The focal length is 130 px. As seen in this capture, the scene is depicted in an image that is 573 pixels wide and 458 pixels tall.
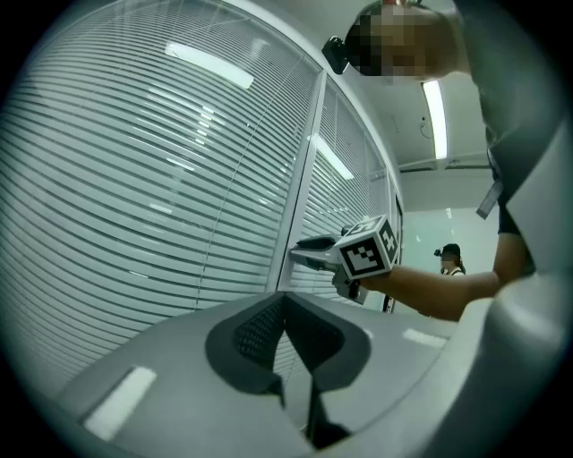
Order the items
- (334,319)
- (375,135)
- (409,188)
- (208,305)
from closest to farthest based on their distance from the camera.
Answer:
(334,319)
(208,305)
(375,135)
(409,188)

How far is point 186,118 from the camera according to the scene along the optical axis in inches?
7.74

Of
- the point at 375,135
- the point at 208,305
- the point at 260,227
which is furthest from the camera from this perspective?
the point at 375,135

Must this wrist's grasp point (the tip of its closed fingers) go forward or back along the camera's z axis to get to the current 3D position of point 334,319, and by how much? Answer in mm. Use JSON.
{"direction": "back", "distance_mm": 49}

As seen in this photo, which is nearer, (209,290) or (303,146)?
(209,290)

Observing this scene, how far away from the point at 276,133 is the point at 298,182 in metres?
0.160

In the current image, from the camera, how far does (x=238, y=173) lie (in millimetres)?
278

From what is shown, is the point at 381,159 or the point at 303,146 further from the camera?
the point at 381,159

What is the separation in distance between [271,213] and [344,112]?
916 millimetres

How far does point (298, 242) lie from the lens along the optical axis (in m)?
0.320

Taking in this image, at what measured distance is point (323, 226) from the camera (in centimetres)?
45.4

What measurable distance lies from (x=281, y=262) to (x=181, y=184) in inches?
10.47

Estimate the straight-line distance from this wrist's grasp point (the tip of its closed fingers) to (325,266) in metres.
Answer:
0.143

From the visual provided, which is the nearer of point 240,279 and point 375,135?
point 240,279

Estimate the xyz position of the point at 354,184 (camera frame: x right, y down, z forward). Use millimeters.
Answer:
(358, -228, 651)

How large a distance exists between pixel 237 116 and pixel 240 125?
28mm

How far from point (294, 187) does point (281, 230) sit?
12.5 centimetres

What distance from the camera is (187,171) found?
0.689 ft

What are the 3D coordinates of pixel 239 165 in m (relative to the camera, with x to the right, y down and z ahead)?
(-0.107, -0.142, 0.278)

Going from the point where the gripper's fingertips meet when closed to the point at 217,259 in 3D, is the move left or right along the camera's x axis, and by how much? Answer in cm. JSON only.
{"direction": "left", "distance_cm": 14.5}

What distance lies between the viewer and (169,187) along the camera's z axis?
0.190 meters

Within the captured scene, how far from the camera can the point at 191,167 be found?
0.214 m

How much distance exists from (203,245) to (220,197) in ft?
0.330

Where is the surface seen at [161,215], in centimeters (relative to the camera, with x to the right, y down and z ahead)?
(-21.5, -2.2, 18.2)

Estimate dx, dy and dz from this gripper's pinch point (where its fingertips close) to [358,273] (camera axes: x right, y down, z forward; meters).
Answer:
(0.098, 0.014, 0.071)

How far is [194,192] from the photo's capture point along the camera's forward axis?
22.0cm

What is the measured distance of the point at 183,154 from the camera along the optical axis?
0.202 metres
